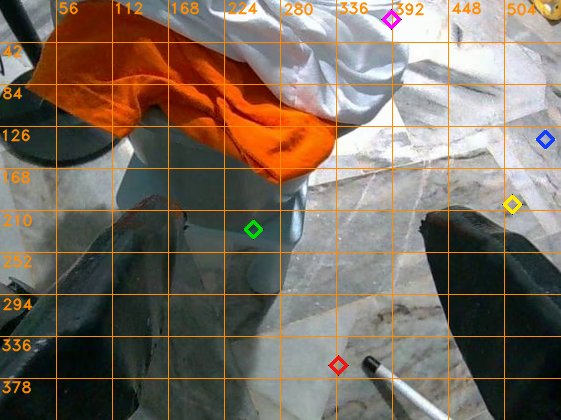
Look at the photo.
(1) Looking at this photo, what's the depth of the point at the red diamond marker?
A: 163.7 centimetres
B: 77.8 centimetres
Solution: B
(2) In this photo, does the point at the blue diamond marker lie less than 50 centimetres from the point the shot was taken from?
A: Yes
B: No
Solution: B
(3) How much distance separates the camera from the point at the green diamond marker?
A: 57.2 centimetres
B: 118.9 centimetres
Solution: A
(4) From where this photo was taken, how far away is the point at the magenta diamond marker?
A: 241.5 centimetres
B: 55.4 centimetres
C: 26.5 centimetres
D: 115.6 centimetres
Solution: C
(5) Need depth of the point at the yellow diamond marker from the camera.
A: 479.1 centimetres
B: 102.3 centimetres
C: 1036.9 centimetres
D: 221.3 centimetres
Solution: B
